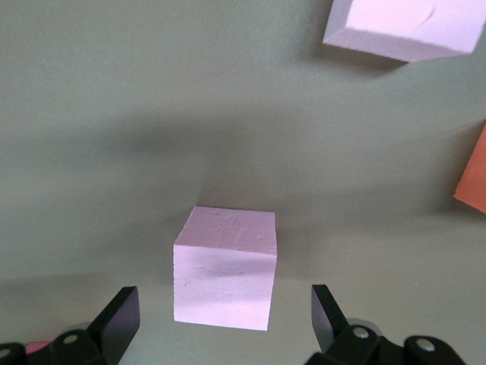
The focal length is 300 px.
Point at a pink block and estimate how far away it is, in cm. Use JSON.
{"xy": [225, 247], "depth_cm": 17.8}
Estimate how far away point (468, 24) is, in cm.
13.0
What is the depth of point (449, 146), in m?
0.20
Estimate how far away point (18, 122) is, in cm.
21.4
